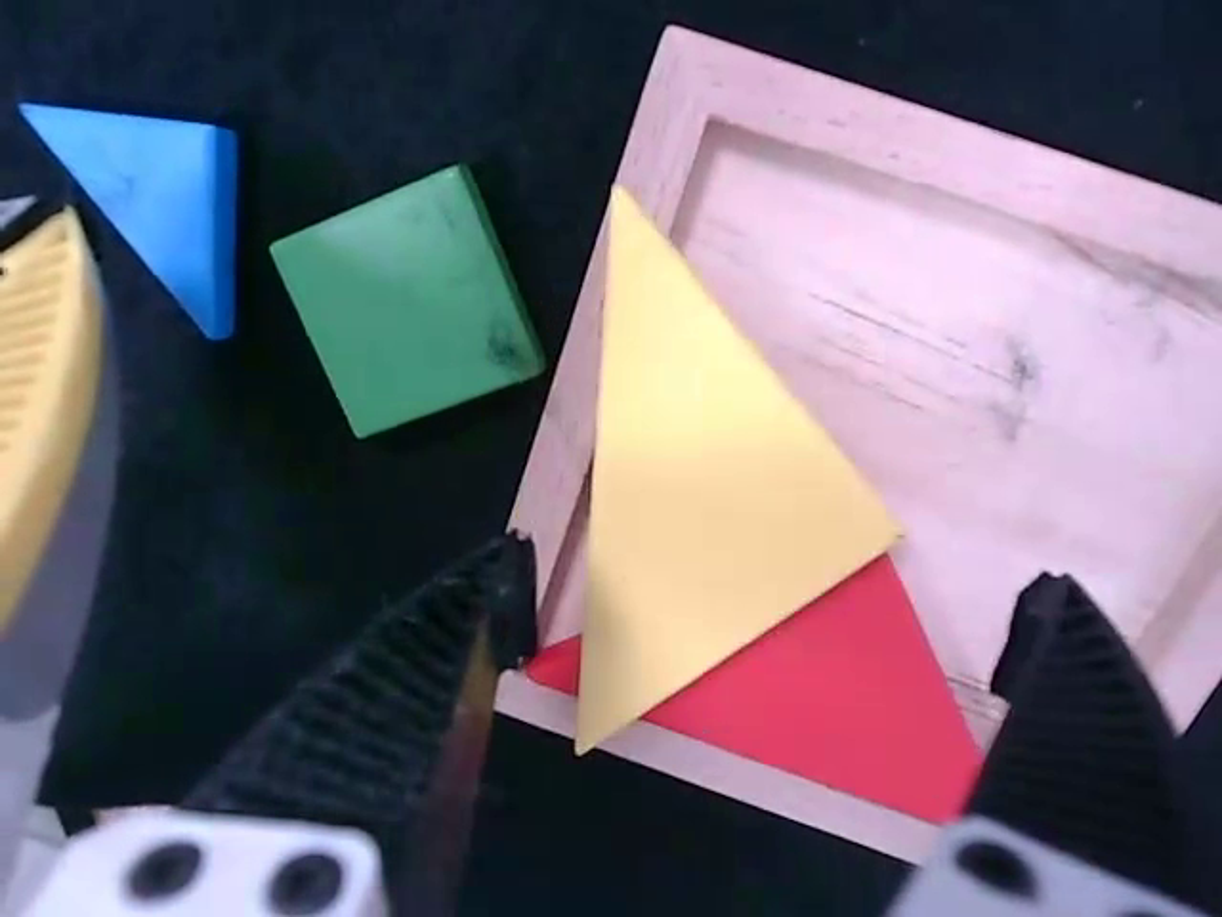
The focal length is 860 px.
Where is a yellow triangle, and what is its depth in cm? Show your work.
Pixel: (732, 514)
Endpoints: (595, 470), (869, 488)
Apparent size = √((869 − 595)² + (488 − 470)²) = 275 px
Physical size ≈ 4.5 cm
Distance from the camera = focal length × physical size / apparent size = 860 × 4.5 / 275 = 14.1 cm
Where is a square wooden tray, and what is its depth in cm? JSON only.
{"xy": [990, 306], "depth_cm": 13.6}
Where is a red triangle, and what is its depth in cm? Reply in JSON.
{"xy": [837, 698], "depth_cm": 15.4}
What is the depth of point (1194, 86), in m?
0.124
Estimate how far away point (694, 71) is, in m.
0.129
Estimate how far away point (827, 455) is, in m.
0.140
